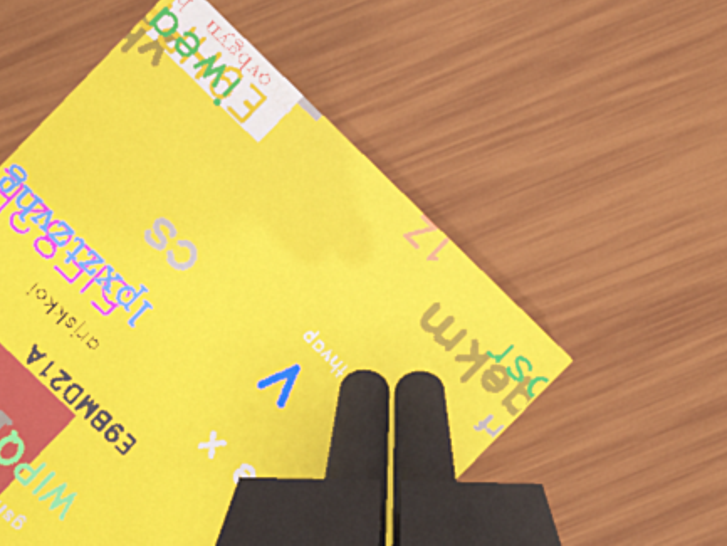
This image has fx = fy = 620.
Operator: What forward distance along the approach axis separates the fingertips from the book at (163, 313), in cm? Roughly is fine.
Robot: approximately 4 cm
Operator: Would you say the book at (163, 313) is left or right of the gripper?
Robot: left
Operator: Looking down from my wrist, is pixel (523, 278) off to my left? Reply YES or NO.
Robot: NO
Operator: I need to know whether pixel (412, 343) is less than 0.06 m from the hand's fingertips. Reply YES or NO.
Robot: YES
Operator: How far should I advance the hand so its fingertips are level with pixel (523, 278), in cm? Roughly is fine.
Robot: approximately 6 cm
